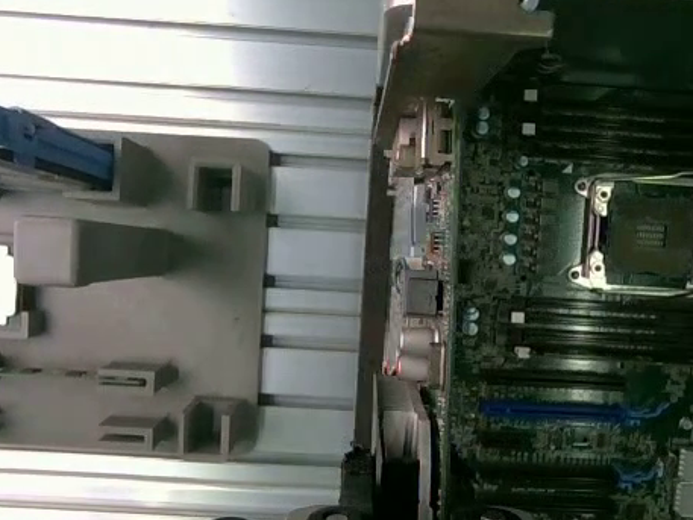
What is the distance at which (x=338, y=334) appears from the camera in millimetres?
395

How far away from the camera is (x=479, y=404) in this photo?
37.4 centimetres

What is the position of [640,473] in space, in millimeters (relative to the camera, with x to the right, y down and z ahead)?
(185, 135, 359)

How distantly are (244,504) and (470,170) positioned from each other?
0.265 m

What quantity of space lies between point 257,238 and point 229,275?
0.030 metres

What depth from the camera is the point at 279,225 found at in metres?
0.396

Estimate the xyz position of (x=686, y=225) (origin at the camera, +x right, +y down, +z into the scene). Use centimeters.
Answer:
(21.5, -2.2, 36.7)

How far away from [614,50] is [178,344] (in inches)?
12.17

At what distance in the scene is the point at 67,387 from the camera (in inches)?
15.44

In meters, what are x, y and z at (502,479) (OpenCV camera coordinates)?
(0.101, 0.142, 0.374)

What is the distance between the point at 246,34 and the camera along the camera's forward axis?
39.6 cm

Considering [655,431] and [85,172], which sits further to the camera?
[655,431]

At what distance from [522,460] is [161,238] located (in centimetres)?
27.0

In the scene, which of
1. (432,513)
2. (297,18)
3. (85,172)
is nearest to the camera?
(432,513)

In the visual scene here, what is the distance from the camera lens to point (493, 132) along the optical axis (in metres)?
0.371

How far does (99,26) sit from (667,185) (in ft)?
1.240

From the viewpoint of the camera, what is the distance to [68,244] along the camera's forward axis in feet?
0.824

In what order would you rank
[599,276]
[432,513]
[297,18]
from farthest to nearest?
[297,18] > [599,276] > [432,513]

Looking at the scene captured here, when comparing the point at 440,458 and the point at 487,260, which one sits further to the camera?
the point at 487,260

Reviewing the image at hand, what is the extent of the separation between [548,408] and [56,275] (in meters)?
0.289

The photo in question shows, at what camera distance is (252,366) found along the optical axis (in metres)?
0.391

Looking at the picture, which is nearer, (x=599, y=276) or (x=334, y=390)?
(x=599, y=276)

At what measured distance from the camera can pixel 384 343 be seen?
0.375m
